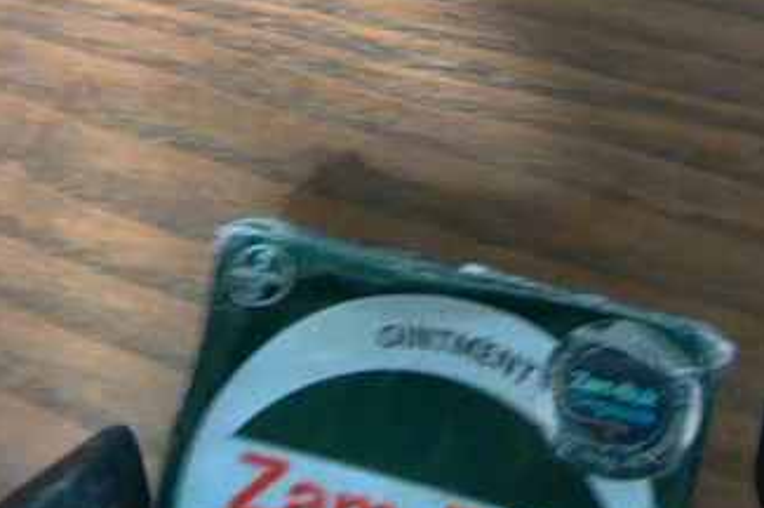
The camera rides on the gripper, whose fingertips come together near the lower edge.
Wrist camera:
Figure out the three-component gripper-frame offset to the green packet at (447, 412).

Right: 2 mm, then up: 14 mm, then back: 3 mm.

